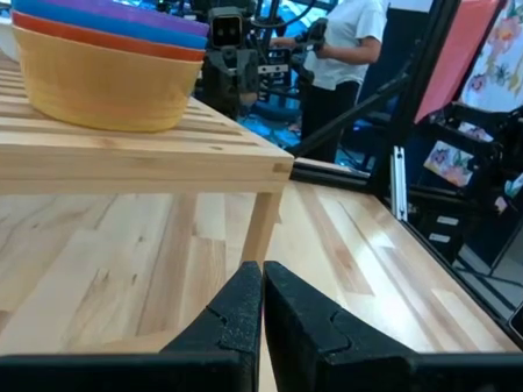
The orange bowl at (98, 38) is at a depth of 0.19 m.
The real-world length of the yellow bowl at (100, 87) comes to approximately 0.10 m.
Relative to the camera, the yellow bowl at (100, 87) sits at a depth of 0.21 m.
